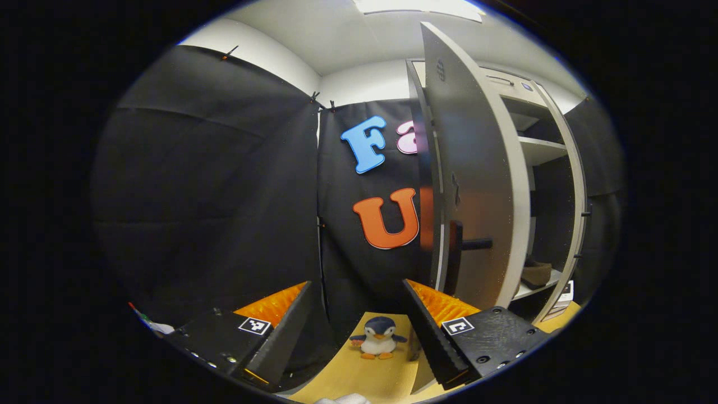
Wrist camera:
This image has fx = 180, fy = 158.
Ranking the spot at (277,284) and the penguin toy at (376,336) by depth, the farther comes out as the spot at (277,284).
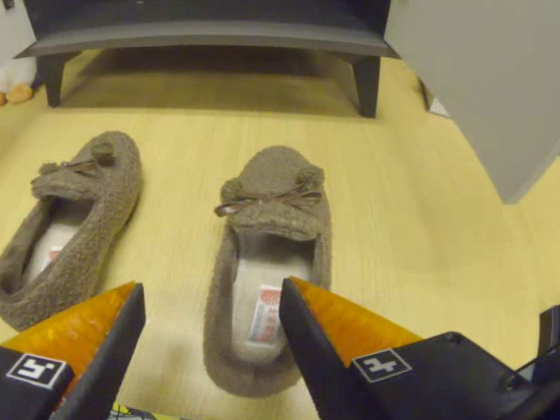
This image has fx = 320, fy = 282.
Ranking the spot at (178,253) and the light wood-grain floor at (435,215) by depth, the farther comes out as the light wood-grain floor at (435,215).
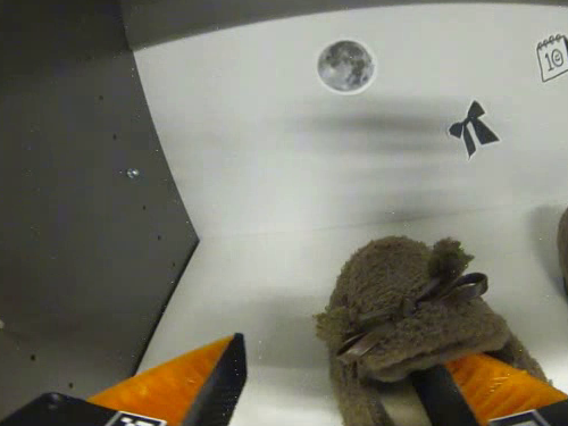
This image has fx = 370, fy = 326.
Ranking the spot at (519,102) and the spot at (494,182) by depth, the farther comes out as the spot at (494,182).
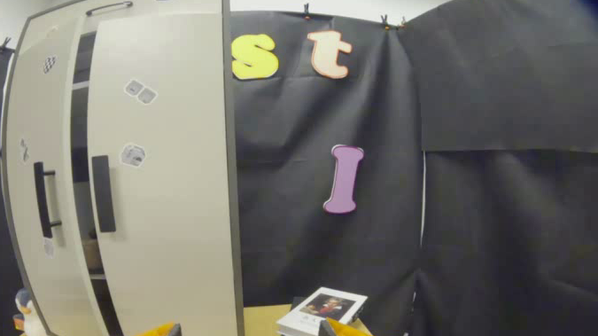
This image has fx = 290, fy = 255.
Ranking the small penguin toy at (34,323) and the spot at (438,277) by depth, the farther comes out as the spot at (438,277).
